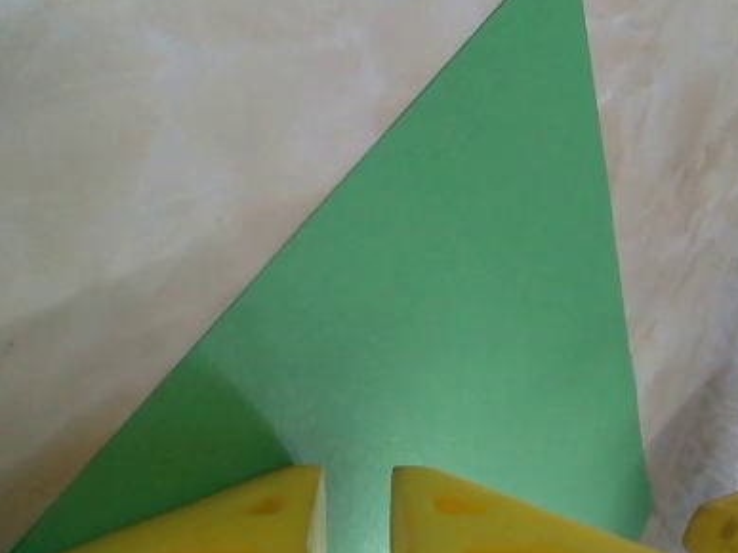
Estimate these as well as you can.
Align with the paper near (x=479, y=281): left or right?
Right.
